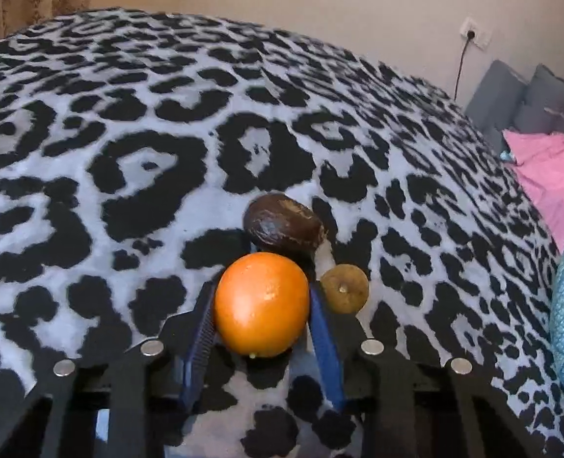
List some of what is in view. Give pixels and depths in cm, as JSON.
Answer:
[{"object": "avocado", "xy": [283, 224], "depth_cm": 13.5}, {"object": "leopard-print cover", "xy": [79, 164], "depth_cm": 14.2}, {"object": "orange", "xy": [261, 304], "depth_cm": 10.2}, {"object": "small round fruit", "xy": [345, 288], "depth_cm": 13.3}]

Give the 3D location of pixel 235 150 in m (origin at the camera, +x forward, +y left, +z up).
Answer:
(0.187, 0.029, 0.050)

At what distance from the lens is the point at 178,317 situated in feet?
0.30

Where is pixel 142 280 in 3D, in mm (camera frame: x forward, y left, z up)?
(123, 62, -24)

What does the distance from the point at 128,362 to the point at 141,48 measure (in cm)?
29.6

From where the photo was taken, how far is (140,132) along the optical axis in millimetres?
169

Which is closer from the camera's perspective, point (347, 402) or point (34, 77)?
point (347, 402)

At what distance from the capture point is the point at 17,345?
3.27 inches

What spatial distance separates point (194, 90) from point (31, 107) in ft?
0.43

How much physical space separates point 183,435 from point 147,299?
0.06m

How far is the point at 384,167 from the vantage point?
23.2 cm

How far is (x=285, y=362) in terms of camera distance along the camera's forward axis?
0.12m

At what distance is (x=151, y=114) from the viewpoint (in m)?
0.18

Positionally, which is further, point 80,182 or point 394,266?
point 394,266

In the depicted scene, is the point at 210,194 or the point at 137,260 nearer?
the point at 137,260

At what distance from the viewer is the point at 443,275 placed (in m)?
0.19

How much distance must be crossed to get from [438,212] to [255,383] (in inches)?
7.58

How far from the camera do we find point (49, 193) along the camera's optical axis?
0.13 metres
